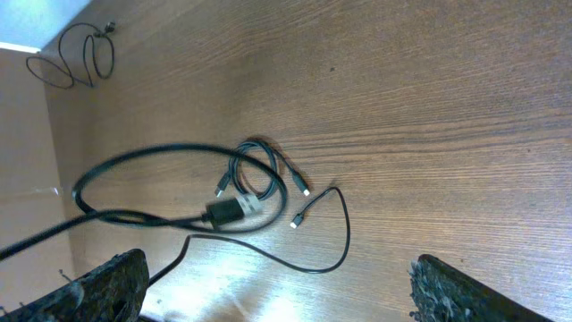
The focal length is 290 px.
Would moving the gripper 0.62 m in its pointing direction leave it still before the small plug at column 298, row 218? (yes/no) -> No
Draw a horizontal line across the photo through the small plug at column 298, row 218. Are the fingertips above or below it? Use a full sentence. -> The fingertips appear below the small plug at column 298, row 218 in the photo.
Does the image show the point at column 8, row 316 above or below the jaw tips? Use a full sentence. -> In the image, the point at column 8, row 316 is below the jaw tips.
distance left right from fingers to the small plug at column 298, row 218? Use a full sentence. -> Lining my fingers up with the small plug at column 298, row 218 takes a sideways move of 1.9 cm to the right.
